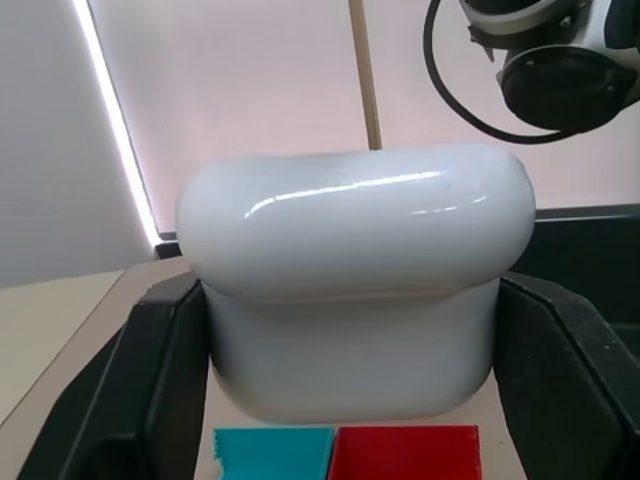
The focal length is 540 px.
case in view ... yes
point (37,369) camera distance ... 46.3 cm
point (93,404) vs point (611,110) farther ... point (611,110)
